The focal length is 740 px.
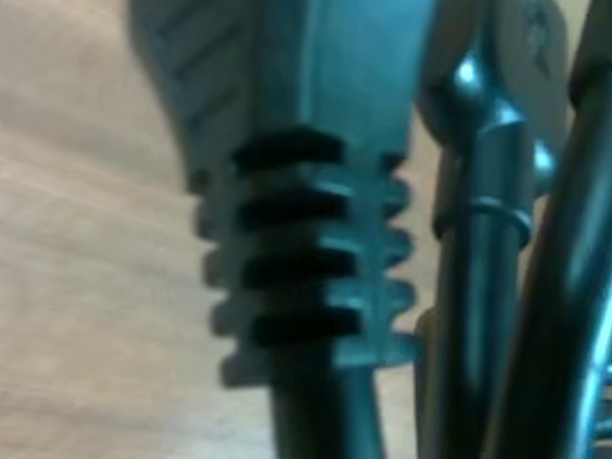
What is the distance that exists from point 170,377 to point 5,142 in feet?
0.349

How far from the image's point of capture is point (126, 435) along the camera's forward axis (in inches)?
11.52

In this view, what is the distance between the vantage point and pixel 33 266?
0.289 m

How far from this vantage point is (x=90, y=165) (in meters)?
0.312

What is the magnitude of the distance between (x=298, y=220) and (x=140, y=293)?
0.265 meters

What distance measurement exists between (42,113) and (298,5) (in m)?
0.272

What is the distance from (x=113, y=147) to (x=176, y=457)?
127 millimetres

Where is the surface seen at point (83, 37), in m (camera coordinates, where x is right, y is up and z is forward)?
(-0.087, 0.076, 0.323)

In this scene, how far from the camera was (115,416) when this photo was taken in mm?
292

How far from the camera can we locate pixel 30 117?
30.2 cm

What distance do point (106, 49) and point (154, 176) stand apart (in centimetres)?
5.5

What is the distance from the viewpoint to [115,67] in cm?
32.9

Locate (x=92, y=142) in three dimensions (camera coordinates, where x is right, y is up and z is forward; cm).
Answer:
(-8.2, 3.3, 31.4)

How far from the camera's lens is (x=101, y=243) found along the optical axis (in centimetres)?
30.6

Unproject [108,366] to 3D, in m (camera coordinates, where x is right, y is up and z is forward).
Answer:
(-0.073, -0.053, 0.296)

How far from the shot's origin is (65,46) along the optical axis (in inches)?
12.51

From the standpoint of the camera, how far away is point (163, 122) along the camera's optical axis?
0.335 metres
